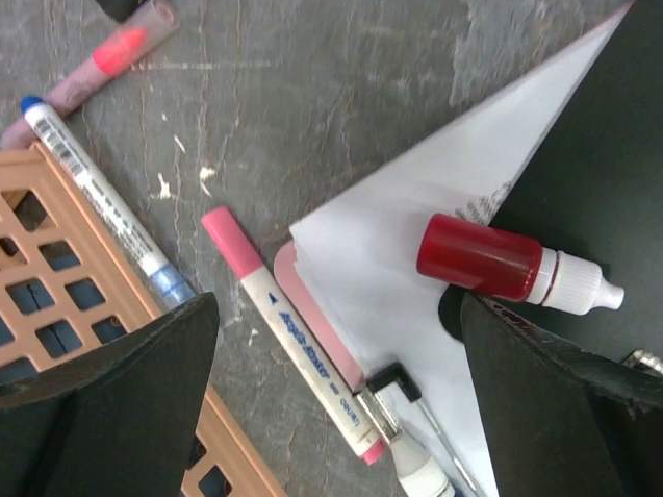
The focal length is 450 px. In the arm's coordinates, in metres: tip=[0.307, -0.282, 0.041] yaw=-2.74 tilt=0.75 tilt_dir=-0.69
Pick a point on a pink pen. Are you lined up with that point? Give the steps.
Pink pen: pixel (309, 358)
Going straight down, the gripper lands at: (362, 286)
Error right in the picture ≈ -0.023 m
Error up in the picture ≈ -0.033 m
Picture right, in the arm's axes = (cos(yaw), sin(yaw)) = (cos(-2.74), sin(-2.74)) = (-0.920, -0.391)
Picture up, in the arm's axes = (-sin(yaw), cos(yaw)) = (0.391, -0.920)
Move = error right × picture right + error up × picture up = -0.023 × (-0.920, -0.391) + (-0.033) × (0.391, -0.920) = (0.008, 0.039) m
Goal = tip + move = (0.307, -0.282) + (0.008, 0.039) = (0.315, -0.243) m
Length of the move = √(0.008² + 0.039²) = 0.040 m
Lined up (within 0.02 m)? 0.040 ≥ 0.02, so no
